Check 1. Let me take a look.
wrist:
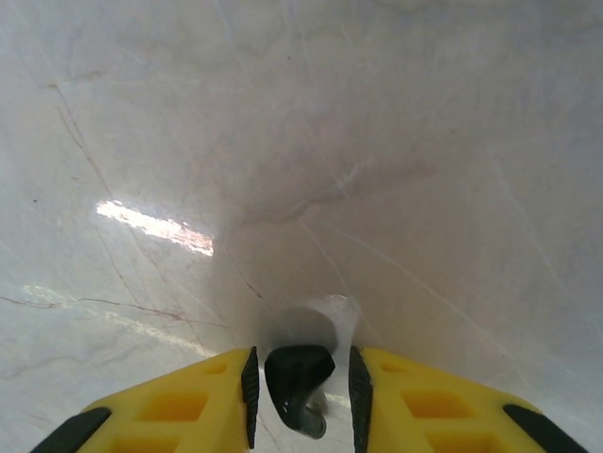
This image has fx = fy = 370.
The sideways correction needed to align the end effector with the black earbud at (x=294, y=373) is 2 millimetres to the left.
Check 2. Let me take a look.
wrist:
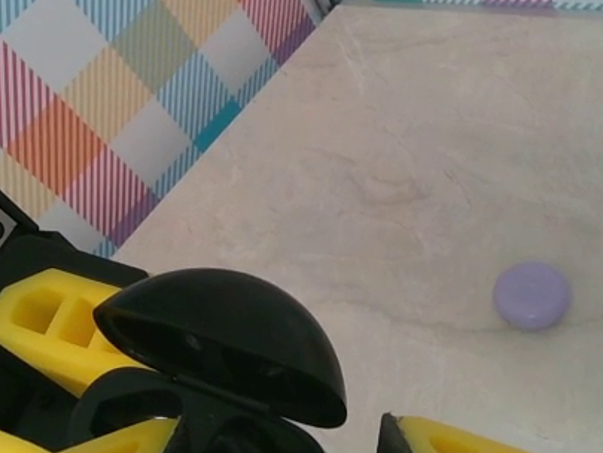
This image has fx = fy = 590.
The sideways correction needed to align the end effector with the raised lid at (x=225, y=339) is 9 millimetres to the left.
